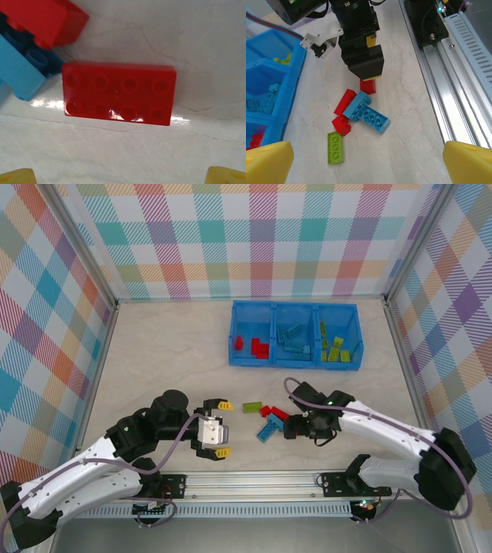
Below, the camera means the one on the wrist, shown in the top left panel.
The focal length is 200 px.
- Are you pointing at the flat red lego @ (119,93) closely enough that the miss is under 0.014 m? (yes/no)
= no
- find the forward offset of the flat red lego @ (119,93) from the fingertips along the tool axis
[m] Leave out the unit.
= 0.033
